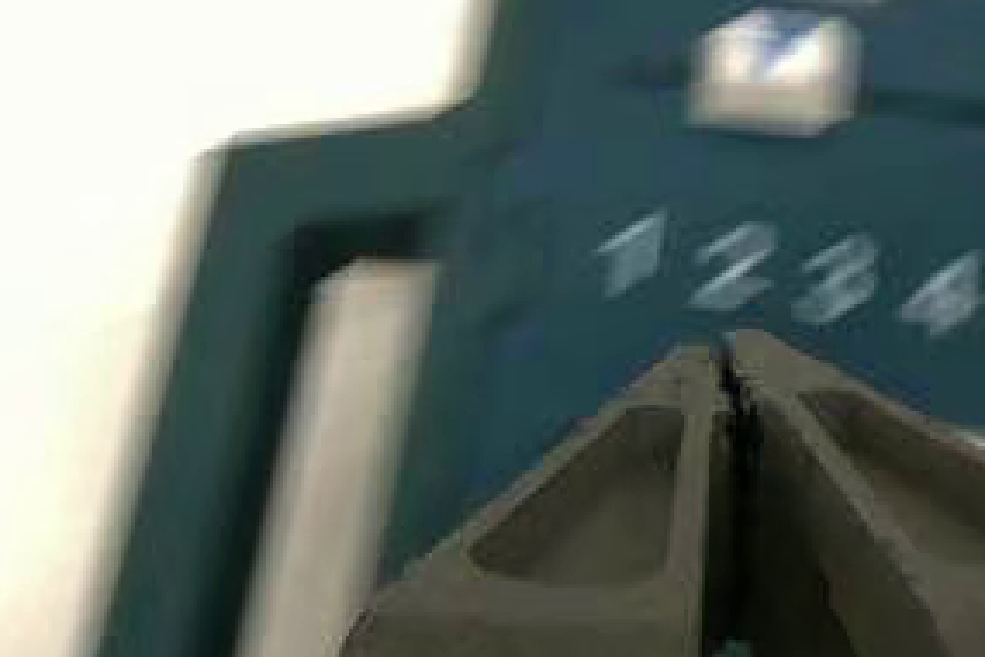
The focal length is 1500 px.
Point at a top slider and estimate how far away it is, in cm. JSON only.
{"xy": [772, 74], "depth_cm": 21.5}
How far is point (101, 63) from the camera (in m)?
0.339
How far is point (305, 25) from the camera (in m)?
0.338
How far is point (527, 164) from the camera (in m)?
0.225
